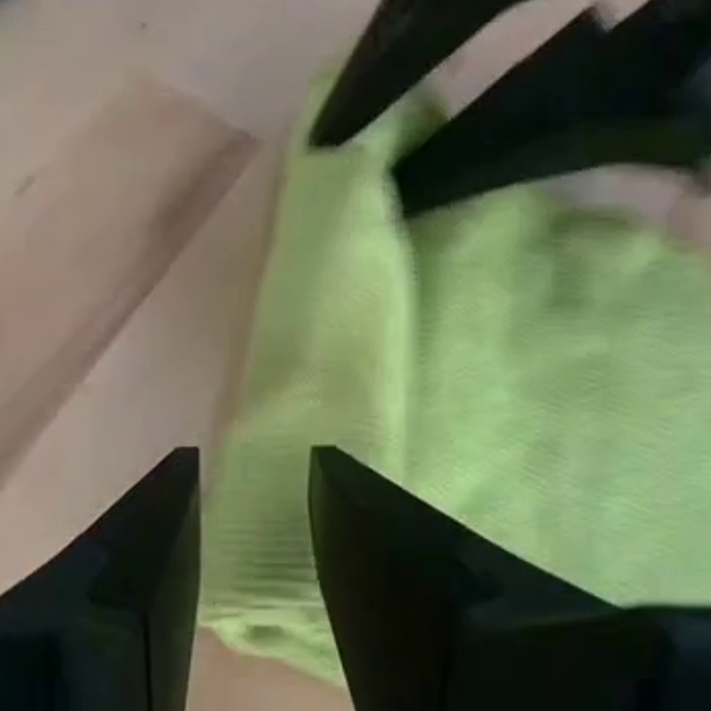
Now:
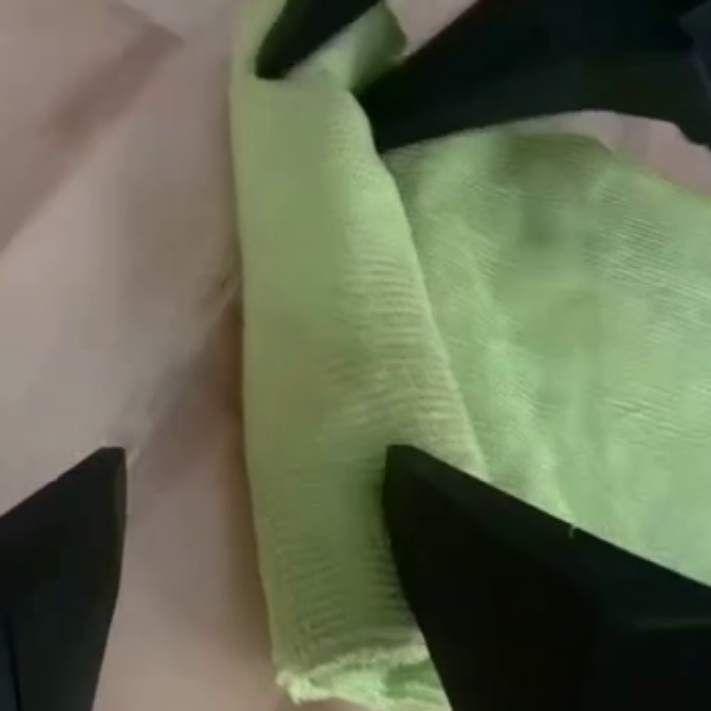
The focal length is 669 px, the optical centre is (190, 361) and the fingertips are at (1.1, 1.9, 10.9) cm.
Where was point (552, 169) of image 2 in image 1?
[594, 242]
